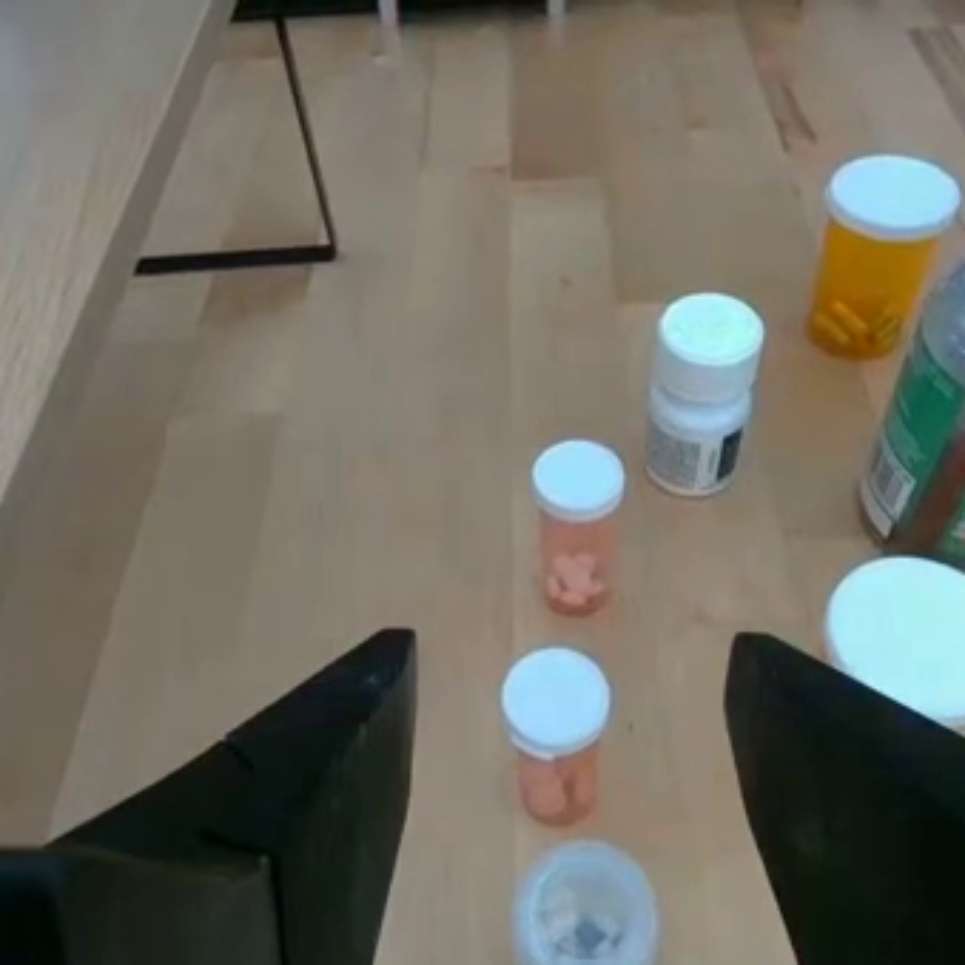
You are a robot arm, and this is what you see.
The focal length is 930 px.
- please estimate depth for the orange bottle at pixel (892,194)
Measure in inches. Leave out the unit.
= 13.6
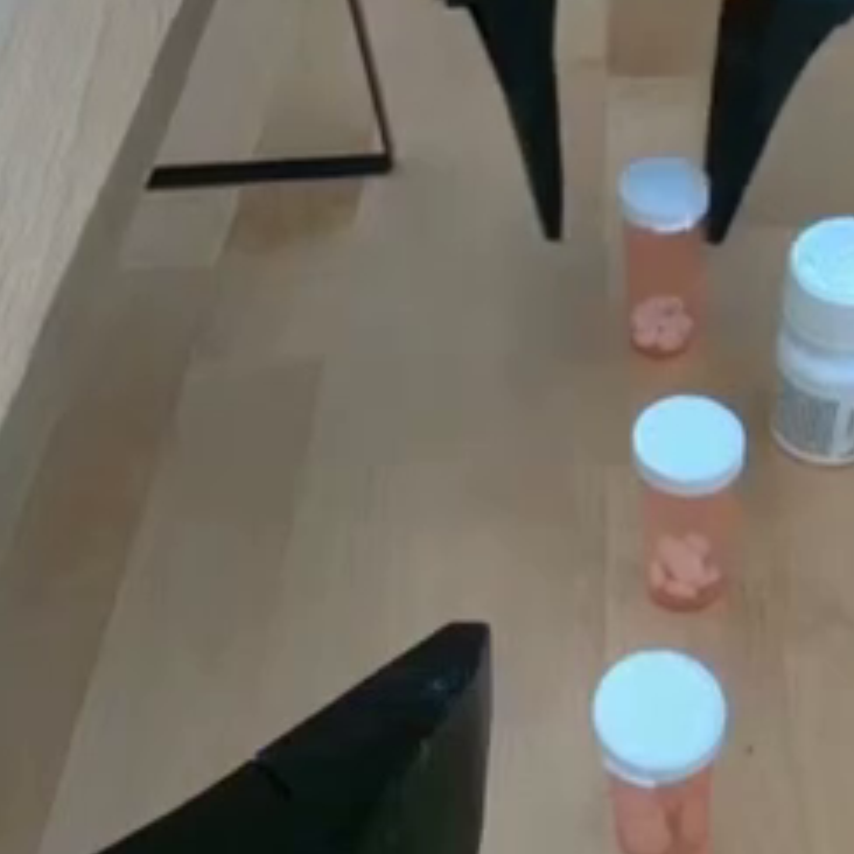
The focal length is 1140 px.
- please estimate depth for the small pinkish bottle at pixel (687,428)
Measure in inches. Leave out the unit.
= 10.9
